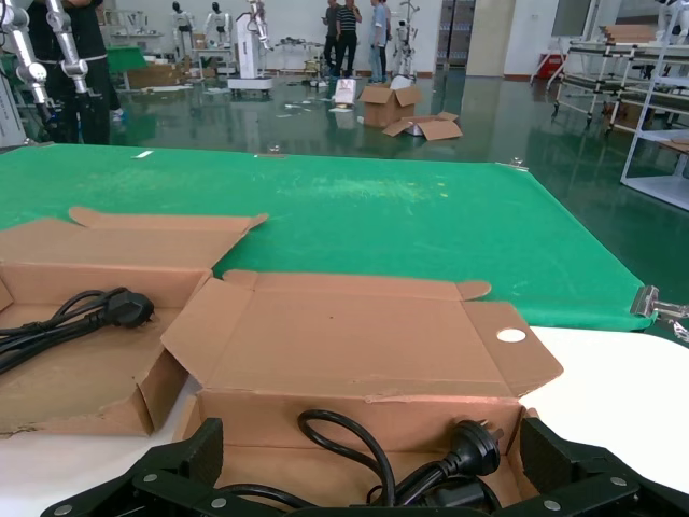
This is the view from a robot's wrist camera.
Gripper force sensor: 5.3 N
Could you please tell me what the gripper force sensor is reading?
The gripper force sensor is reading 5.3 N.

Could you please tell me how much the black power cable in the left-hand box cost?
I'm sorry, but the cable's price can't be told from a photo.

How far is it from the moulded black plug @ (x=474, y=446) over to point (x=184, y=57)? (in feet)
23.1

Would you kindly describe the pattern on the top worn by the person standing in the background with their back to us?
The top has horizontal stripes, dark with lighter bands.

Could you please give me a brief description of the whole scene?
Two open cardboard boxes holding black power cables sit in the foreground on a white surface, with a green-covered surface just beyond them. Behind that is a large workshop-like room with a shiny green floor, where several people, robots, shelves and more cardboard boxes can be seen.

